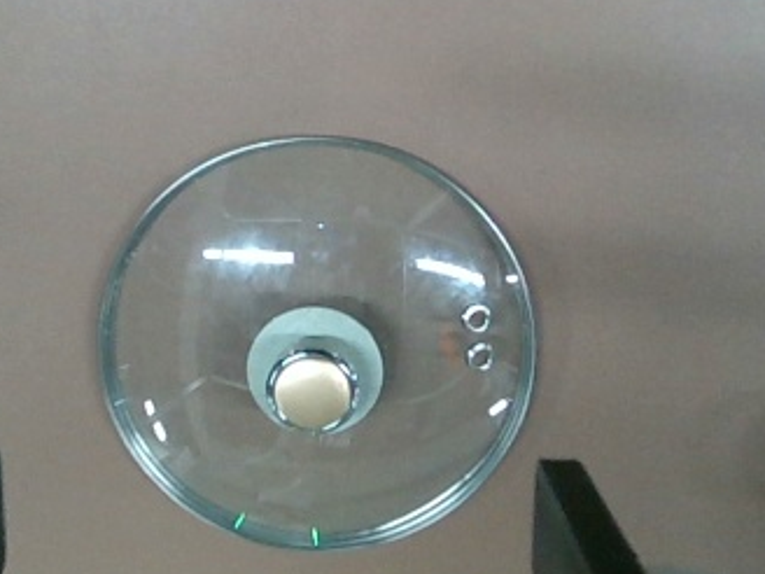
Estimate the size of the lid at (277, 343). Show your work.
True size ≈ 23.9 cm
Edges: (101, 343), (532, 343)
Apparent size = 532 - 101 = 431 px
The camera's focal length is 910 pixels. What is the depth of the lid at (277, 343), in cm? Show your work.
Distance = focal length × true size / apparent size = 910 × 23.9 / 431 = 50.5 cm
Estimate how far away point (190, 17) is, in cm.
47.2
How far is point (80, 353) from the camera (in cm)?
50.7
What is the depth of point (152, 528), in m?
0.526
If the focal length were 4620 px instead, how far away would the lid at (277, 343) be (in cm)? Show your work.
Distance = focal length × true size / apparent size = 4620 × 23.9 / 431 = 256.2 cm
